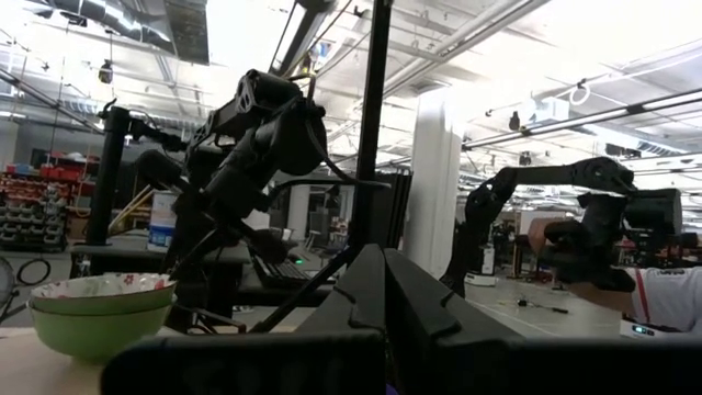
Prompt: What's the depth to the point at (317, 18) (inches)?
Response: 85.8 inches

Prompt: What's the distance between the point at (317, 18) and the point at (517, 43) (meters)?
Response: 2.128 meters

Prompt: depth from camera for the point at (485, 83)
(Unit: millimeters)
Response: 4089 millimeters

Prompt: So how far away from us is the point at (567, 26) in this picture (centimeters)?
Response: 303.3 centimeters

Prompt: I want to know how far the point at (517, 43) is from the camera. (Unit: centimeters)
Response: 332.0 centimeters

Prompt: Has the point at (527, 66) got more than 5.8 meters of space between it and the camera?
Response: no

